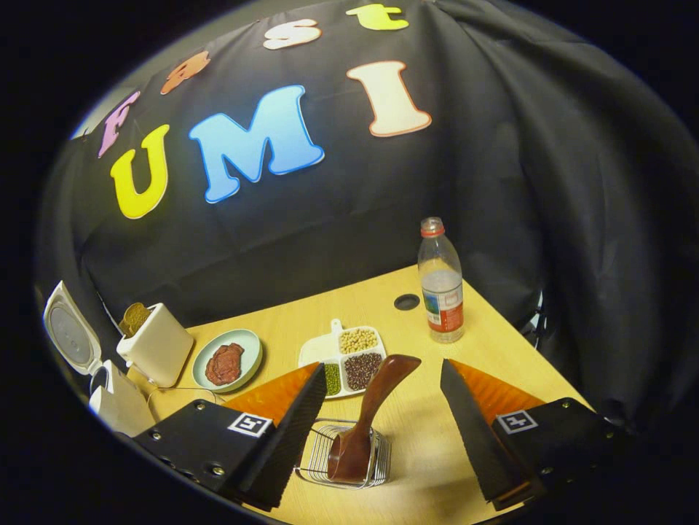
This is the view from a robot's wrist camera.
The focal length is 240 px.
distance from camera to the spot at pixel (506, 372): 8.7 inches
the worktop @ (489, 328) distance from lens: 11.9 inches
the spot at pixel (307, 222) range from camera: 22.3 inches
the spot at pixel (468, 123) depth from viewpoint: 17.6 inches
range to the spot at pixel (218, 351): 17.6 inches
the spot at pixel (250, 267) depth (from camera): 23.8 inches
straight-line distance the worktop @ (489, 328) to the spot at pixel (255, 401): 13.5 inches
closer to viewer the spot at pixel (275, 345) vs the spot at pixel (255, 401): the spot at pixel (255, 401)
